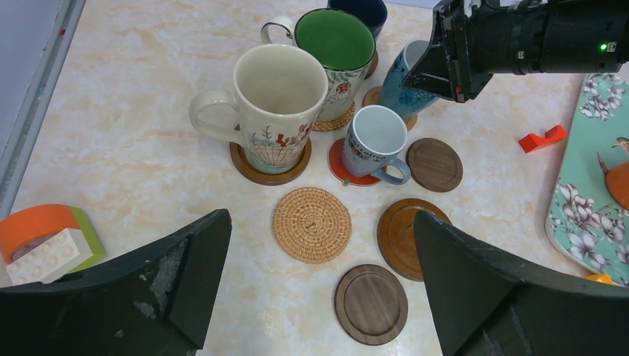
Q1. The red coaster near column 337, row 163 and the tall cream cup near column 278, row 96: which is further from the camera? Answer in JSON.
A1. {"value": "red coaster"}

Q2. How far is the small white-lined cup near column 374, row 137 from me, looking through this camera in inches? A rough figure will do. Answer in JSON.
A2. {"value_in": 16}

Q3. Let me know whether the spot at column 614, row 87 is farther from the camera than 20 inches. Answer in JSON.
A3. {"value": true}

Q4. Is it the case that the spot at column 120, row 301 lies farther from the camera than the spot at column 280, row 196? Answer in JSON.
A4. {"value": false}

Q5. Looking at this photo, what's the depth of the spot at column 383, row 203 in inches? A rough figure will do. Answer in JSON.
A5. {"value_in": 17}

Q6. Please compare the spot at column 16, row 264 and the spot at column 493, row 337 and say which is nearer to the camera. Answer in JSON.
A6. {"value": "spot at column 493, row 337"}

Q7. In the actual world, the small white-lined cup near column 374, row 137 is how far from the red coaster near column 337, row 163 in inches? A rough figure will do. Answer in JSON.
A7. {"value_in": 3}

Q8. What distance separates the spot at column 538, row 279 from the camera in inches? A rough figure will do. Answer in JSON.
A8. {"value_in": 3}

